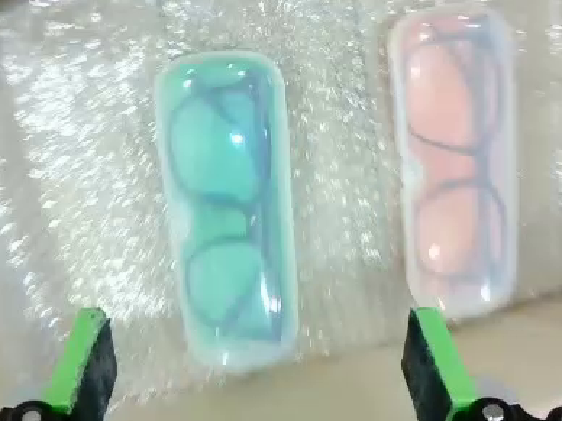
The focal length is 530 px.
To grasp the green case, the gripper must open about 6.2 centimeters.
